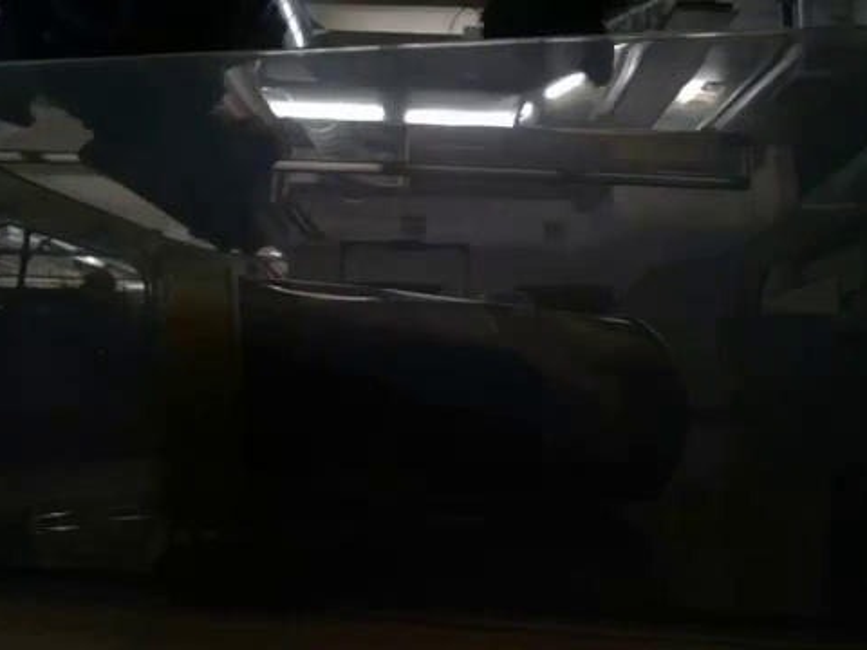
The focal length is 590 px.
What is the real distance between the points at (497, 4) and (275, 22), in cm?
14.4
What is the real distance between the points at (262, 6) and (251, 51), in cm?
2.6
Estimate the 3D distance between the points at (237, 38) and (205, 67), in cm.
3.1
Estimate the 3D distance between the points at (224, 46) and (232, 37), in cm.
0.9
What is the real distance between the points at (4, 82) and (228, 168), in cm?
10.7
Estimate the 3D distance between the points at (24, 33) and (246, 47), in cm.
11.3
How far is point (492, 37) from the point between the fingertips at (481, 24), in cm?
1.1
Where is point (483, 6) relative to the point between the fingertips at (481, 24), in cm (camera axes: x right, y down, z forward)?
0.1, -0.7, -0.8
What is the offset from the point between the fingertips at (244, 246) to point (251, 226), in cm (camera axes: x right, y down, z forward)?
0.1, -1.2, 0.7
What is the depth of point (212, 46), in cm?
30.6
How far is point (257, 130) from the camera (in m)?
0.34
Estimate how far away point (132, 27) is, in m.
0.29
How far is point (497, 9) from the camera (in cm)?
37.4
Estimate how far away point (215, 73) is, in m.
0.34
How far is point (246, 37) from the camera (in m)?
0.31
